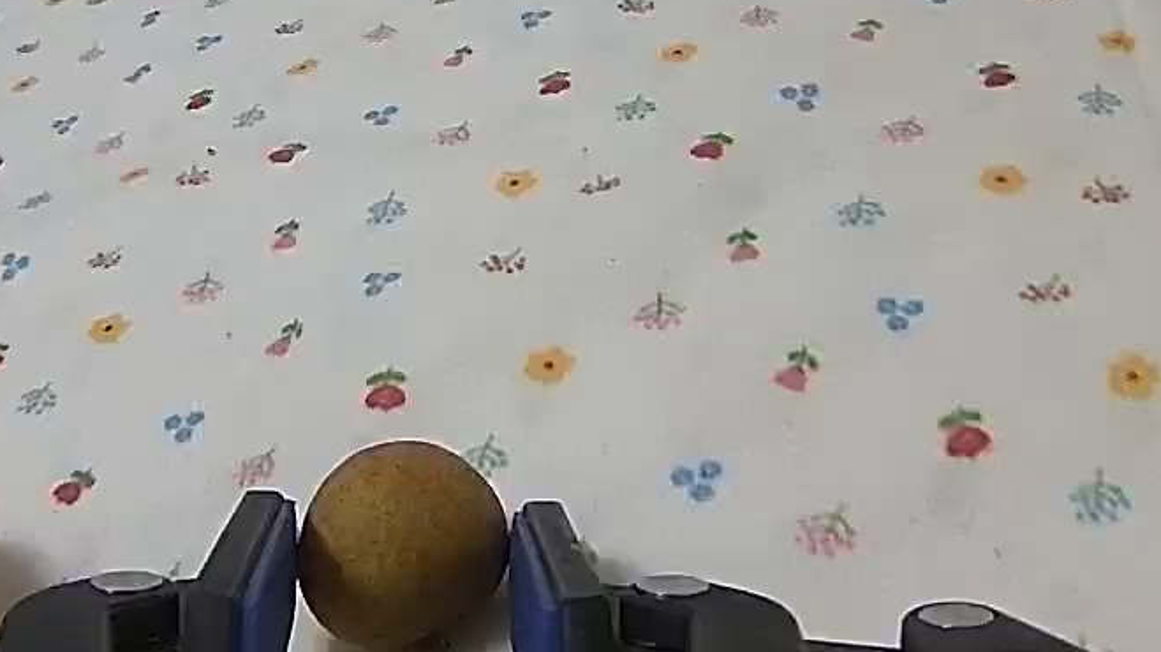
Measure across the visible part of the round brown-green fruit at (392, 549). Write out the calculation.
Real size ≈ 2.4 cm
Edge pixels: (316, 617), (479, 474)
Size in the image = √((479 - 316)² + (617 - 474)²) = 217 px
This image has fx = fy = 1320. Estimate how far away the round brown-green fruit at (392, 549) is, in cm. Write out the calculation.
Distance from the camera = focal length · real size / size in the image = 1320 · 2.4 / 217 = 14.6 cm
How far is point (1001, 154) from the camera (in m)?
0.208
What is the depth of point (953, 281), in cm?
19.0
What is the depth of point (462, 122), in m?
0.266
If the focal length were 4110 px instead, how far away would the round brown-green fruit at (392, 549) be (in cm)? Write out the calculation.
Distance from the camera = focal length · real size / size in the image = 4110 · 2.4 / 217 = 45.5 cm
